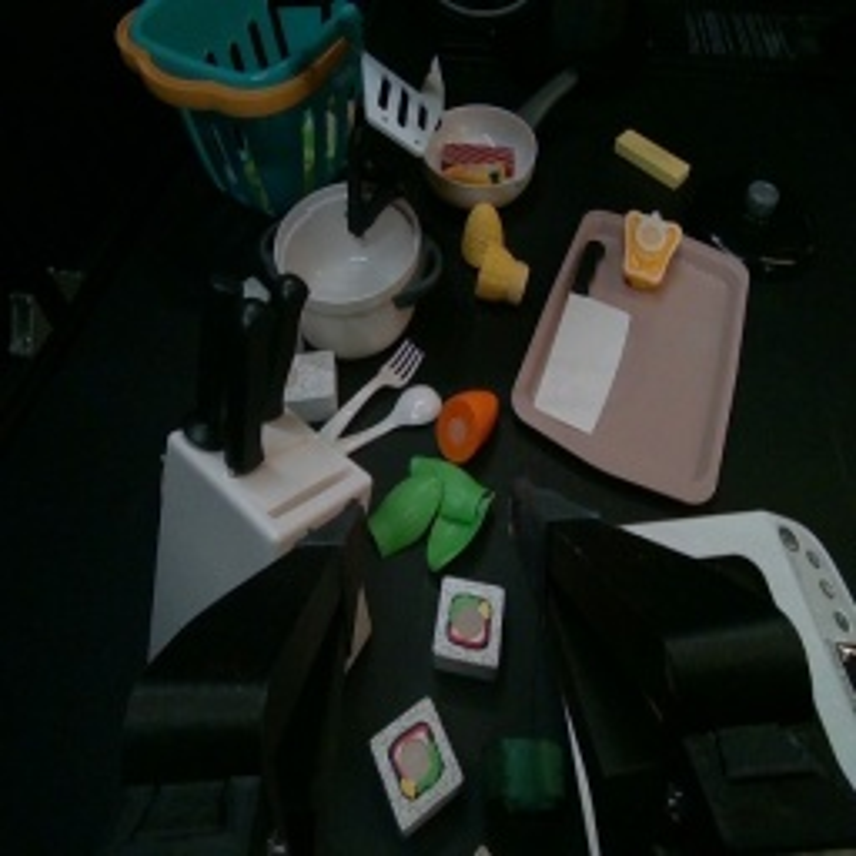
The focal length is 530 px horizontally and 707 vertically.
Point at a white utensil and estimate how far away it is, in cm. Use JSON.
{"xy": [576, 352], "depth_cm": 45.2}
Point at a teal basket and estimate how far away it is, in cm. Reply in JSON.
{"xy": [249, 85], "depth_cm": 41.0}
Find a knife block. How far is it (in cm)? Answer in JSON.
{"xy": [222, 536], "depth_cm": 23.8}
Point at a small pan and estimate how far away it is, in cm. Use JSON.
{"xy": [486, 152], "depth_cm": 57.4}
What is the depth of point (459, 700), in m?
0.329
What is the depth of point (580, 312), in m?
0.470
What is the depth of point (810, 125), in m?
0.592
